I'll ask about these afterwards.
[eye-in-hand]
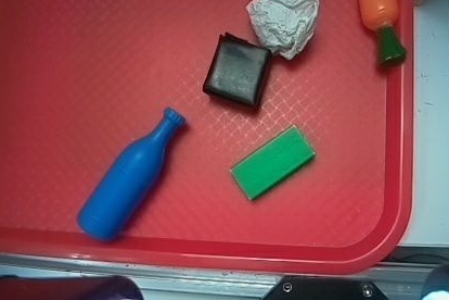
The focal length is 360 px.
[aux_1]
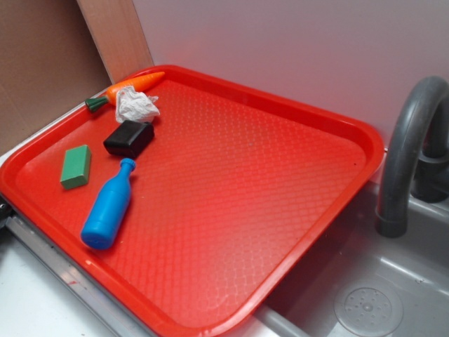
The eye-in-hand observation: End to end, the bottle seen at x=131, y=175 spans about 11.1 cm.
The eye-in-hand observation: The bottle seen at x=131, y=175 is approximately 3.3 cm in width.
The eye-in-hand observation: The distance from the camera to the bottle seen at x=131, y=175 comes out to 26.2 cm.
